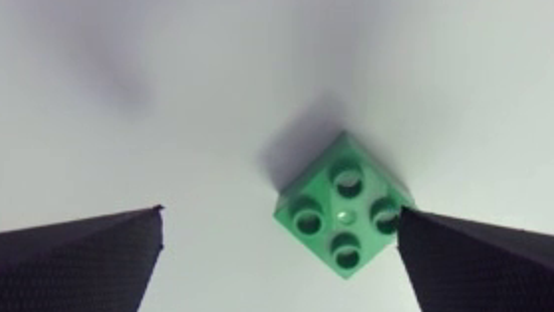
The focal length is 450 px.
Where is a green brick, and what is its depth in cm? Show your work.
Position in the image: (340, 203)
Edge pixels: (305, 170), (384, 246)
Apparent size = √((384 - 305)² + (246 - 170)²) = 110 px
Real size ≈ 3.3 cm
Distance = focal length · real size / apparent size = 450 · 3.3 / 110 = 13.5 cm
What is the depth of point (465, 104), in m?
0.138
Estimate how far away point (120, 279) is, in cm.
8.4
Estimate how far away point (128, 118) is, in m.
0.150
